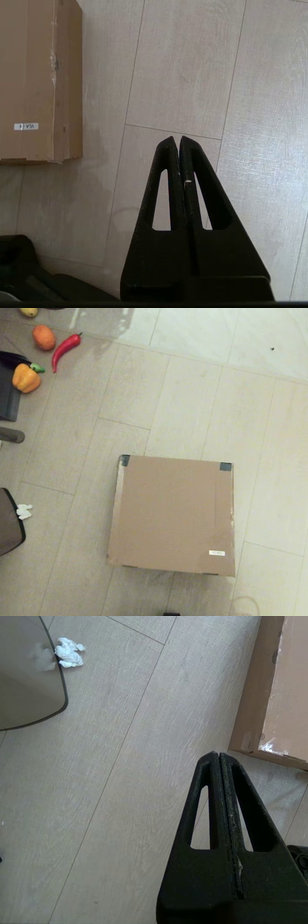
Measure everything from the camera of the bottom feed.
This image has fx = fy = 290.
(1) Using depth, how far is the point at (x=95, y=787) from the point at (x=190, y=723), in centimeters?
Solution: 23.9 centimeters
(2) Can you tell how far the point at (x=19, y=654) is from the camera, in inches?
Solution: 15.8 inches
